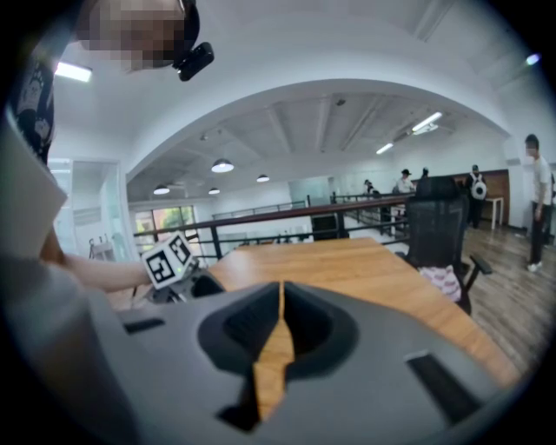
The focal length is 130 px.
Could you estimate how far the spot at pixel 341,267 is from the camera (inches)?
About 21 inches

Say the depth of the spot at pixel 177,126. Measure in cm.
About 116 centimeters

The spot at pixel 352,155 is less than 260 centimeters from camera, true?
No

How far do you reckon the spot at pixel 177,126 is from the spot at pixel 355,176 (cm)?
About 643 centimeters

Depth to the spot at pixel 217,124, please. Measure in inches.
About 118 inches

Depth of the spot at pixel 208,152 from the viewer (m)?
About 4.33 meters

